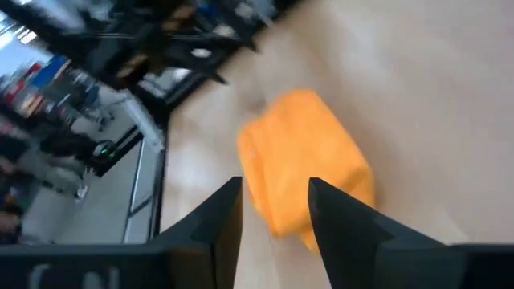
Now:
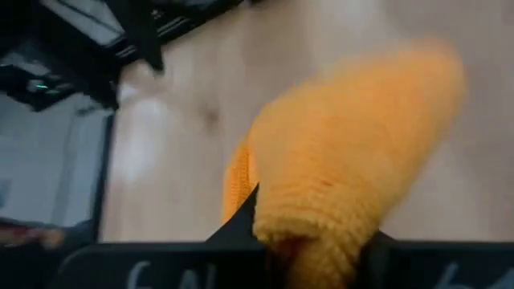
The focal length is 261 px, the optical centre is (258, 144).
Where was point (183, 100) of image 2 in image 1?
[229, 108]
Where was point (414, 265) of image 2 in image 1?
on the gripper
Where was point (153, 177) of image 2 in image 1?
[208, 175]
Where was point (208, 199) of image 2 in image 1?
hidden
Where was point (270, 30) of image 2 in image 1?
[295, 31]
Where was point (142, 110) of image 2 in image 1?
[192, 132]
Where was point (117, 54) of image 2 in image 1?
[167, 103]
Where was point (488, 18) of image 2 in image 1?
out of view
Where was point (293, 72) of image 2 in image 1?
[324, 43]
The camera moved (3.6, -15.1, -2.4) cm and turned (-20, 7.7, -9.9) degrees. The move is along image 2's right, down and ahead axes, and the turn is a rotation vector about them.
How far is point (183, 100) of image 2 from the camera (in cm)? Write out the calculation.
Same point in image 1: (229, 108)
Lens distortion: small
With the camera's turn undone = (229, 108) rotated by (20, -7.7, 9.9) degrees = (203, -5)
Shift in y = -5 − 100 = -105 px
Pixels from centre = -5 − 144 = -149 px
Depth = (focal length × move down − pixels from centre × move ahead) ÷ shift = (261 × (-15.1) − (-149) × (-2.4)) ÷ (-105) = (-3941.1 − 357.6) ÷ (-105) = -4298.7 ÷ (-105) = 40.9 cm
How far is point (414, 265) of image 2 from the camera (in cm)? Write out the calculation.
Same point in image 1: it moves with the camera, so can't triangulate
Estimated depth ≈ 3.5 cm
